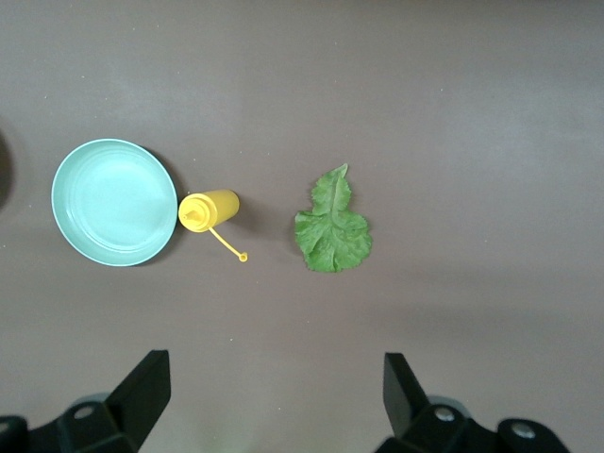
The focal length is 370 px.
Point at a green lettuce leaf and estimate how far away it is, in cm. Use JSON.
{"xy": [332, 226], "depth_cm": 57.1}
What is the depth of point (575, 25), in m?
0.52
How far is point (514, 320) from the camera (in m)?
0.60
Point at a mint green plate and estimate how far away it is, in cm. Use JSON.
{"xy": [112, 201], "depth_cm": 58.0}
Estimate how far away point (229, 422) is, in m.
0.65
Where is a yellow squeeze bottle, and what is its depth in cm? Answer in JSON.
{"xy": [207, 209], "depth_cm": 43.4}
